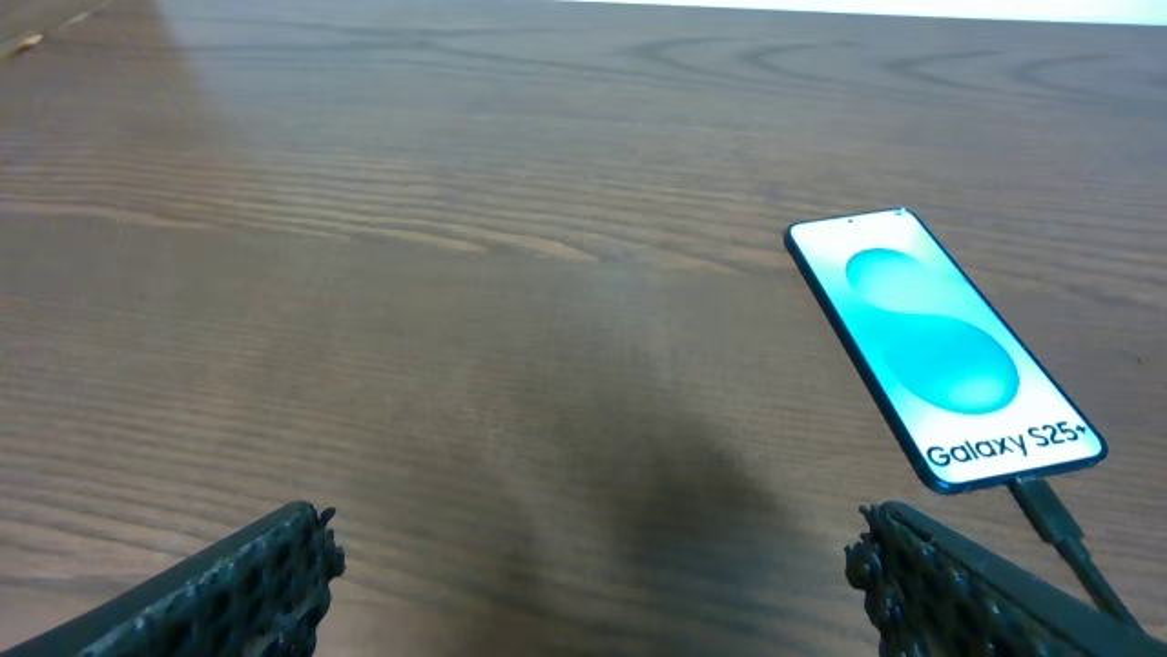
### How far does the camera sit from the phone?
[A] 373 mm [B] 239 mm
[B]

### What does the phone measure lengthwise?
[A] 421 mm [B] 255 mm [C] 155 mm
[C]

